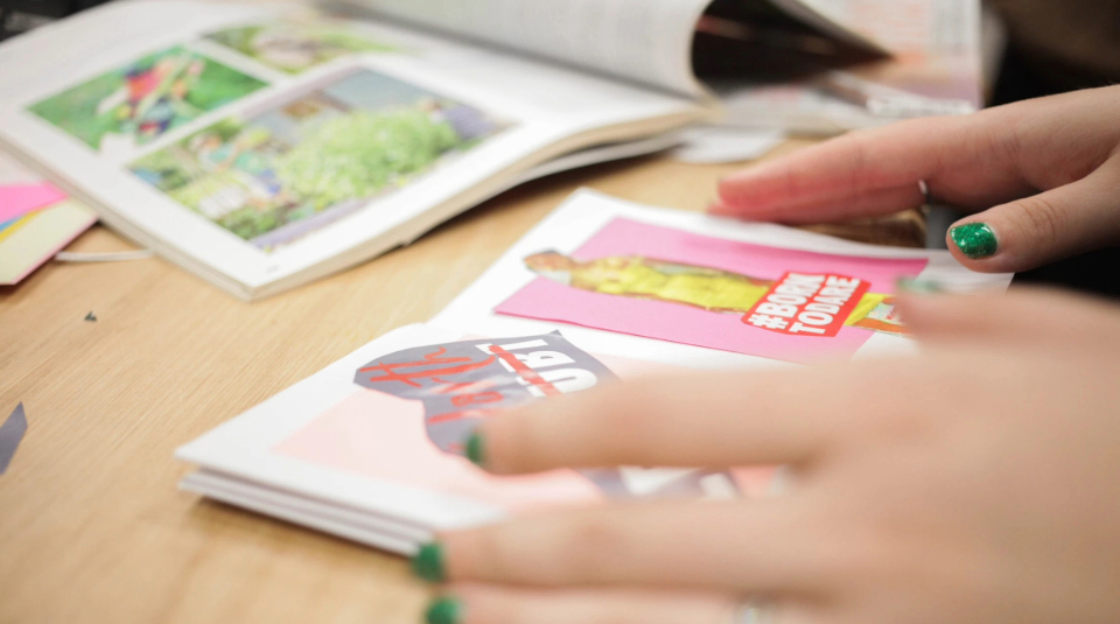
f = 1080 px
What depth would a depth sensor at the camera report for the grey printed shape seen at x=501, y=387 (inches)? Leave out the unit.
9.3
